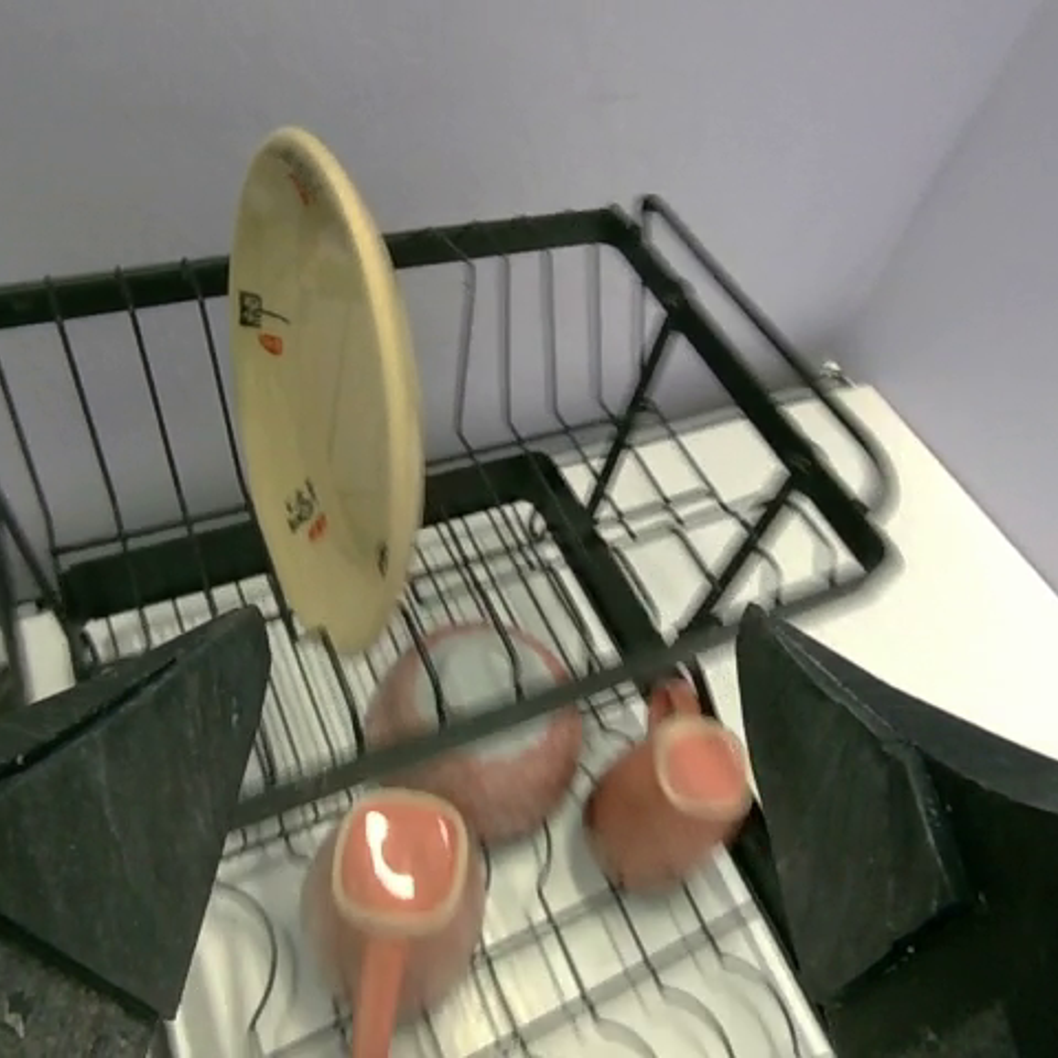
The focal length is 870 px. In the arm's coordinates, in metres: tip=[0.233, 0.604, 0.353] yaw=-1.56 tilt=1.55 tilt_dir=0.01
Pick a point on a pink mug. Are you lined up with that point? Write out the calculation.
Pink mug: pixel (395, 882)
Where the gripper would land if lowered straight down: (423, 932)
Offset right in the picture ≈ -0.012 m
Offset up in the picture ≈ 0.016 m
Picture right, in the arm's axes = (cos(yaw), sin(yaw)) = (cos(-1.56), sin(-1.56)) = (0.011, -1.000)
Picture up, in the arm's axes = (-sin(yaw), cos(yaw)) = (1.000, 0.011)
Move = offset right × picture right + offset up × picture up = -0.012 × (0.011, -1.000) + 0.016 × (1.000, 0.011) = (0.016, 0.012) m
New position = tip + move = (0.233, 0.604) + (0.016, 0.012) = (0.249, 0.616) m
Distance to move = √(0.016² + 0.012²) = 0.02000 m
Lined up (within 0.02 m)? 0.02000 ≥ 0.02, so no
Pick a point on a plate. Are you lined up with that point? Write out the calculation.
Plate: pixel (322, 347)
Where the gripper would land if lowered straight down: (423, 932)
Offset right in the picture ≈ -0.053 m
Offset up in the picture ≈ 0.143 m
Picture right, in the arm's axes = (cos(yaw), sin(yaw)) = (cos(-1.56), sin(-1.56)) = (0.011, -1.000)
Picture up, in the arm's axes = (-sin(yaw), cos(yaw)) = (1.000, 0.011)
Move = offset right × picture right + offset up × picture up = -0.053 × (0.011, -1.000) + 0.143 × (1.000, 0.011) = (0.142, 0.055) m
New position = tip + move = (0.233, 0.604) + (0.142, 0.055) = (0.375, 0.659) m
Distance to move = √(0.142² + 0.055²) = 0.152 m
Lined up (within 0.02 m)? 0.152 ≥ 0.02, so no
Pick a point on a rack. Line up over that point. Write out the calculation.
Rack: pixel (567, 336)
Where the gripper would land if lowered straight down: (423, 932)
Offset right in the picture ≈ 0.062 m
Offset up in the picture ≈ 0.357 m
Picture right, in the arm's axes = (cos(yaw), sin(yaw)) = (cos(-1.56), sin(-1.56)) = (0.011, -1.000)
Picture up, in the arm's axes = (-sin(yaw), cos(yaw)) = (1.000, 0.011)
Move = offset right × picture right + offset up × picture up = 0.062 × (0.011, -1.000) + 0.357 × (1.000, 0.011) = (0.358, -0.058) m
New position = tip + move = (0.233, 0.604) + (0.358, -0.058) = (0.591, 0.546) m
Distance to move = √(0.358² + (-0.058)²) = 0.363 m
Lined up already (within 0.02 m)? 0.363 ≥ 0.02, so no
